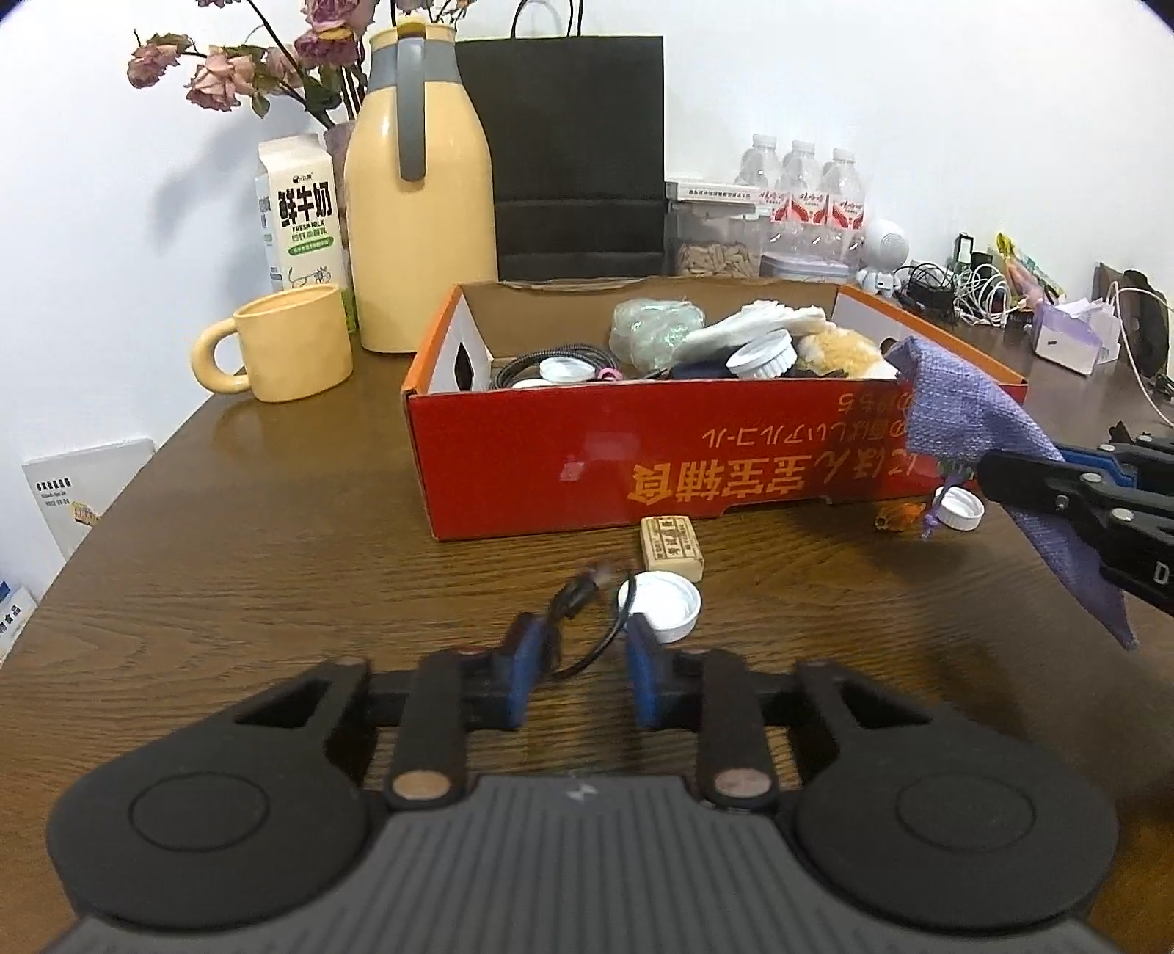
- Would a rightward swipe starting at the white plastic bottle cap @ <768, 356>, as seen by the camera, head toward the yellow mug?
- no
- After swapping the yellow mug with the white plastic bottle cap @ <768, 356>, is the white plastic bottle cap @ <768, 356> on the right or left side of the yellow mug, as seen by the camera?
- left
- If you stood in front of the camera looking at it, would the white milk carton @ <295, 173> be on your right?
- yes
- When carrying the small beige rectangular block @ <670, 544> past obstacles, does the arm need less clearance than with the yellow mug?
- yes
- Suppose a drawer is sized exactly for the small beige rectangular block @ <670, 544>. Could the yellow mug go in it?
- no
